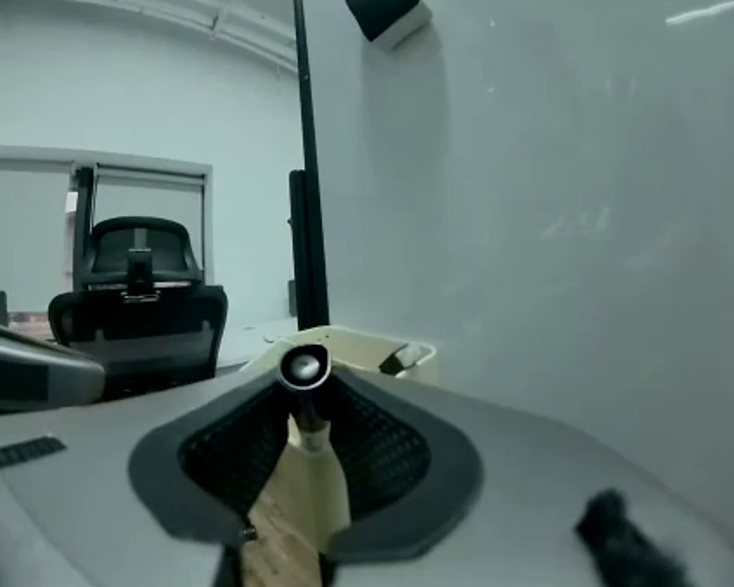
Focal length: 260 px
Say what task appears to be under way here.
The gripper seems to be holding a dark cylindrical object with a round end near a cream-coloured bin, perhaps to move it or put it away.
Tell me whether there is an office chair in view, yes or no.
Yes, there is an office chair in view.
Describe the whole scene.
A gripper with dark, textured jaws is in the foreground, with a dark cylindrical object with a round end between them and a cream-coloured bin just beyond. A large, glossy pale panel fills the right side. On the left, a black mesh-backed office chair stands in front of windows with blinds in a pale-walled room.
What's the z-distance of the spot seen at x=300, y=366 from the camera? (in mm)
94 millimeters
What's the z-distance of the point at x=180, y=246 from the camera? (in mm)
635 millimeters
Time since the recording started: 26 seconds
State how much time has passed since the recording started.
26 seconds
